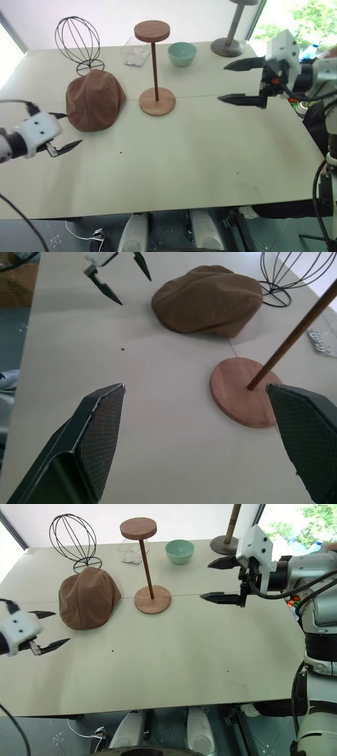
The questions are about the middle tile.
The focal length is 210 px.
- 50cm: is the cap at [211, 299] wider than that? Reply YES or NO.
- NO.
- How far into the scene is the cap at [211, 299], counting from the camera in cm? A rough figure will do.
- 41cm.
